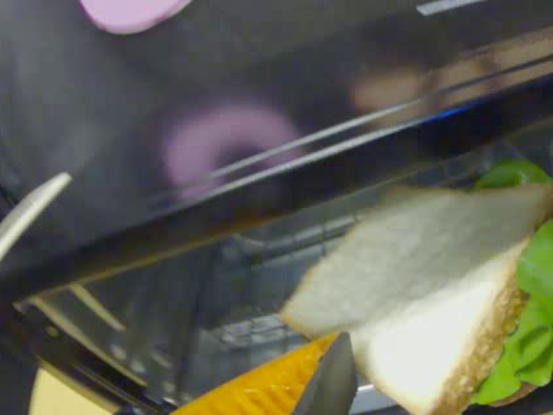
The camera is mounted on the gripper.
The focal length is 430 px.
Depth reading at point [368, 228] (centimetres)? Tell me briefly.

In this image, the depth of point [368, 228] is roughly 17.8 centimeters.

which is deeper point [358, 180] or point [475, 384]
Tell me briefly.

Depth comparison of point [358, 180] and point [475, 384]: the farther is point [475, 384].

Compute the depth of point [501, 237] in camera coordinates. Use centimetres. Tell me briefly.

From where the picture was taken, point [501, 237] is about 13.9 centimeters away.

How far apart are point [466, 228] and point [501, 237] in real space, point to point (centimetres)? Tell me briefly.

The segment joining point [466, 228] and point [501, 237] has a length of 1.5 centimeters.

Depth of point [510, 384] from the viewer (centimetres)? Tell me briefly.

The camera sees point [510, 384] at a depth of 11.9 centimeters.

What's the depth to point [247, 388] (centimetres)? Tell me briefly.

Relative to the camera, point [247, 388] sits at a depth of 11.6 centimeters.

